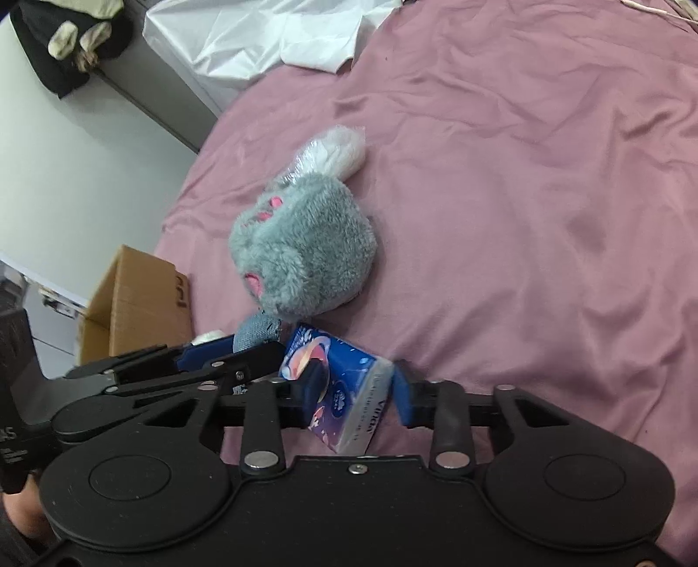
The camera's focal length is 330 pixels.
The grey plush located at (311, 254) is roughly 8.0 cm across.
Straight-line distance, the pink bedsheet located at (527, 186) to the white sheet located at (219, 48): 72.5 cm.
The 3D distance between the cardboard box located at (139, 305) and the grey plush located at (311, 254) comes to 22.5 cm.
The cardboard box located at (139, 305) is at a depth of 27.6 cm.
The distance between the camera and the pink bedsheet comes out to 13.7 cm.
